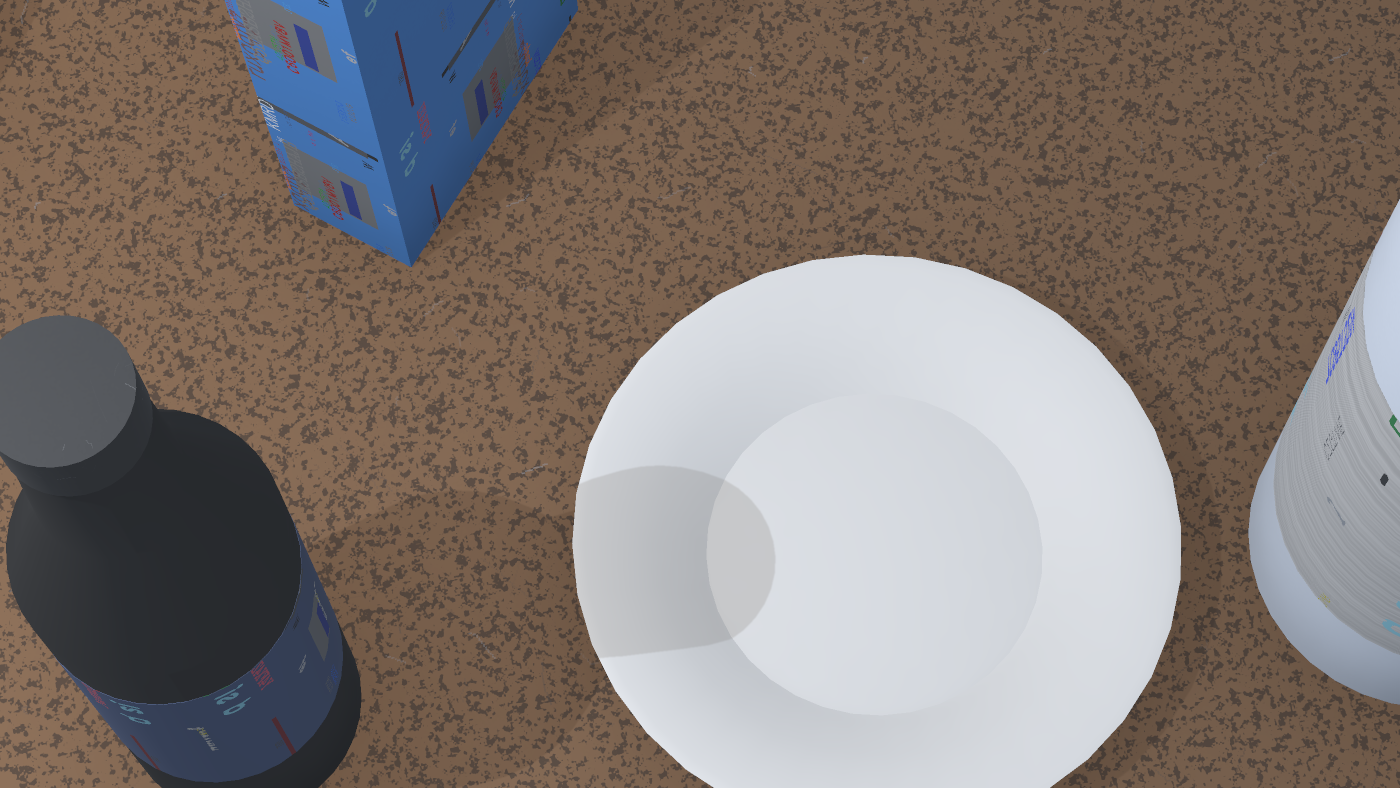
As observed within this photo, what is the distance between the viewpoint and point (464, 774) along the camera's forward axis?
2.541 feet

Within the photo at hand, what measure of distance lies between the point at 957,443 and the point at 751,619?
2.84 inches

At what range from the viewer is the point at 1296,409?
73.7cm

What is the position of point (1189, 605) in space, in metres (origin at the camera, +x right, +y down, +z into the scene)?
(0.126, 0.054, 0.788)

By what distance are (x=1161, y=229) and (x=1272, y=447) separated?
6.7 cm

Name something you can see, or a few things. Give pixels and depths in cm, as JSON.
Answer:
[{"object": "plate", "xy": [876, 534], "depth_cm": 79.1}]

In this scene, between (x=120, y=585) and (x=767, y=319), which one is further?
(x=767, y=319)

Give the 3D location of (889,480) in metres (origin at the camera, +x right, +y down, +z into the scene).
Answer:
(0.049, 0.023, 0.796)

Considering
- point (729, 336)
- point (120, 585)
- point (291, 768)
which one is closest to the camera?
point (120, 585)

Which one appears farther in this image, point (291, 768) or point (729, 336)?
point (729, 336)

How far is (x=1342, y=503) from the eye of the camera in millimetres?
696

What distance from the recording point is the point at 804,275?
2.630ft

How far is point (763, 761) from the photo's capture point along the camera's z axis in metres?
0.761

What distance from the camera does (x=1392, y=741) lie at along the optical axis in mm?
775

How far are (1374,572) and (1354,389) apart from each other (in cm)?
6.3

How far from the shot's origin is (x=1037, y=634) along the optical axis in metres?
0.779

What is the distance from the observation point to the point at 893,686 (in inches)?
30.59

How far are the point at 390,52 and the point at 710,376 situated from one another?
13.1 centimetres
